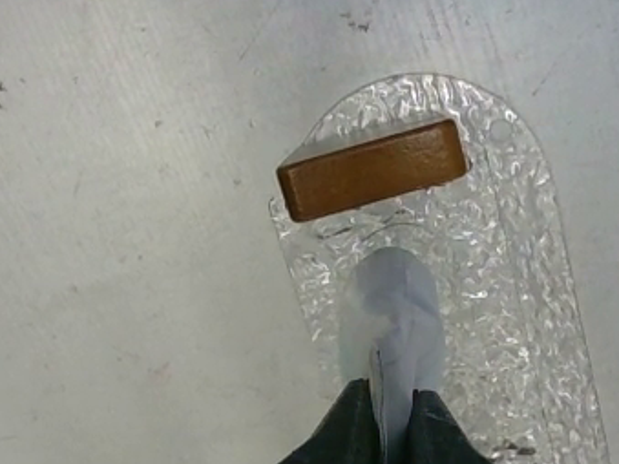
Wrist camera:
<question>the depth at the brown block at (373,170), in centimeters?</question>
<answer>22.7 centimeters</answer>
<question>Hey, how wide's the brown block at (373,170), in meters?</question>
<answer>0.018 meters</answer>
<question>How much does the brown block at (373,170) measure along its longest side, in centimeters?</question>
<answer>5.8 centimeters</answer>
